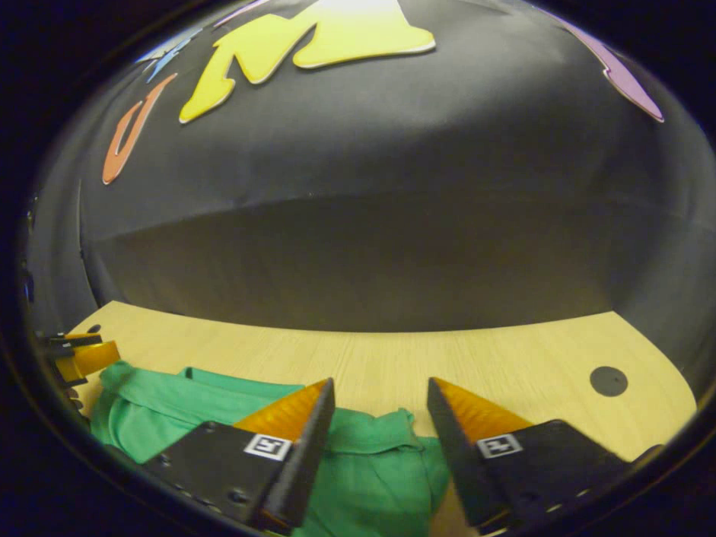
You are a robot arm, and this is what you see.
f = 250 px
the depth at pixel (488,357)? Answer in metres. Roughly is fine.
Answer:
~0.21 metres
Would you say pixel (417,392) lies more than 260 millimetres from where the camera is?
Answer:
no
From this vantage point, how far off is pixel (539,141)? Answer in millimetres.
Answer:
~140 millimetres
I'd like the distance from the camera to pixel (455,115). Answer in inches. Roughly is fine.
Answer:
~6 inches
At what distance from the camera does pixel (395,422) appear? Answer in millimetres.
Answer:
~149 millimetres
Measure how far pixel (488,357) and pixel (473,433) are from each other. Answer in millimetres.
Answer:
~166 millimetres
